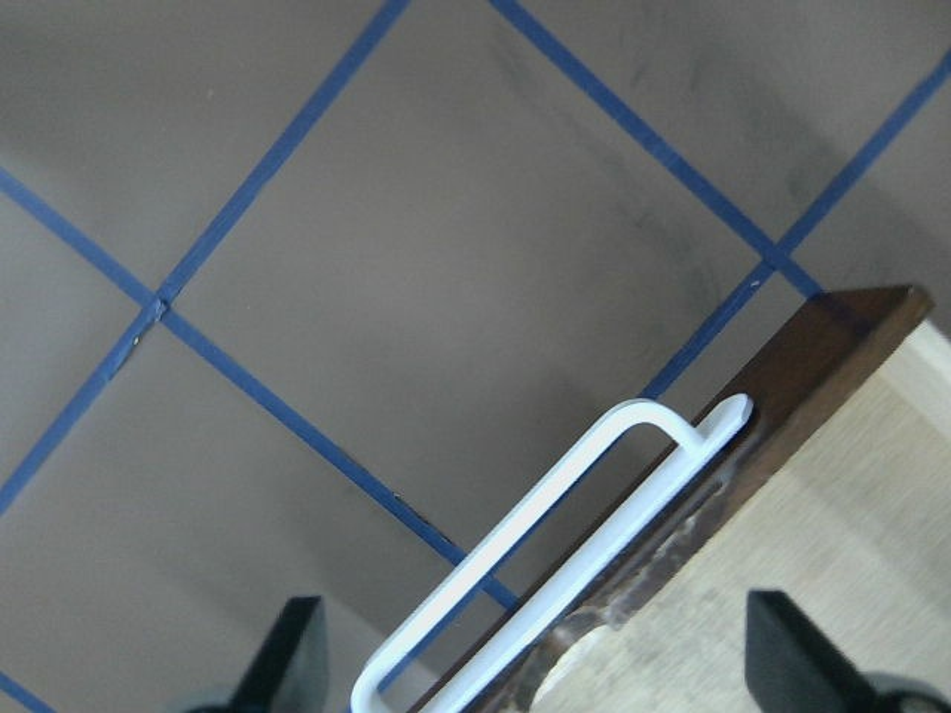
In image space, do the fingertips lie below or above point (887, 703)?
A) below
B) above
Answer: B
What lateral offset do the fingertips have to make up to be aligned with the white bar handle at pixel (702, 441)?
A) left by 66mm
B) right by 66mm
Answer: B
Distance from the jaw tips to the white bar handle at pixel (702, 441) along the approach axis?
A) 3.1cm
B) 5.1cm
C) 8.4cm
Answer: C
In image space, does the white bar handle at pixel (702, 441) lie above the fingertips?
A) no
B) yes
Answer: B
